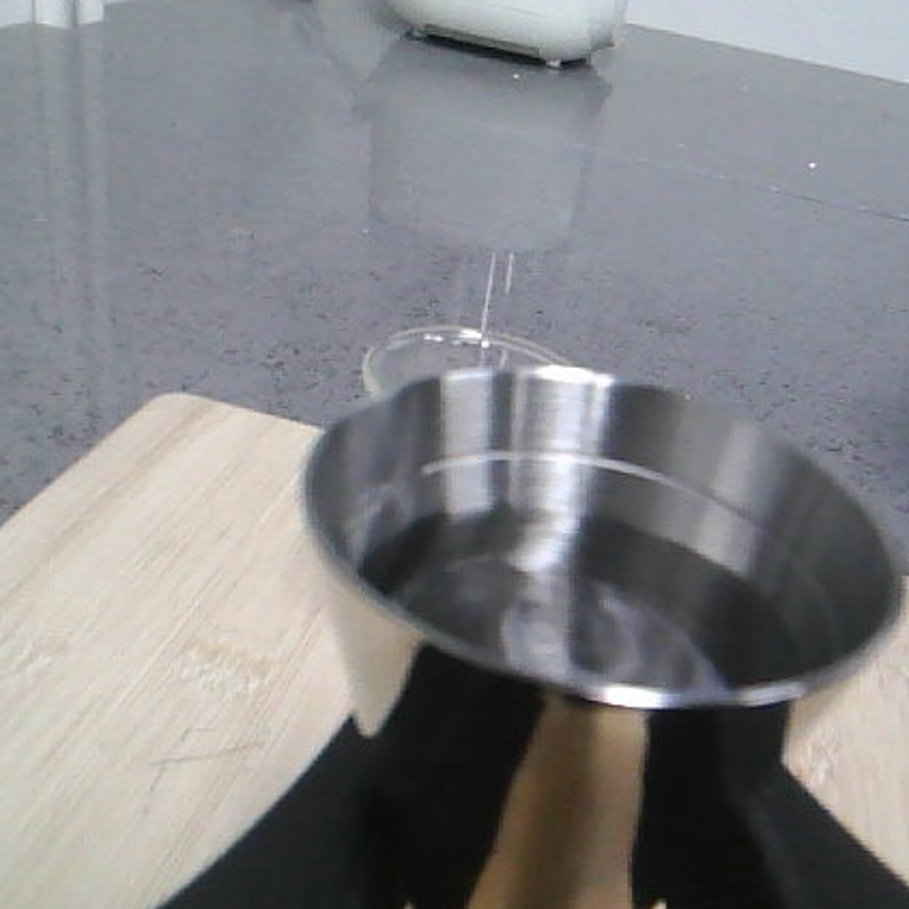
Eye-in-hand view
If the goal is to get the bamboo cutting board near <108, 688> farther from the photo's vertical midline, should I tap its left or right side?
Answer:
Right
To find the bamboo cutting board near <108, 688> in a copy of this photo flipped top-to-bottom, should you look on the right or left?
Answer:
Left
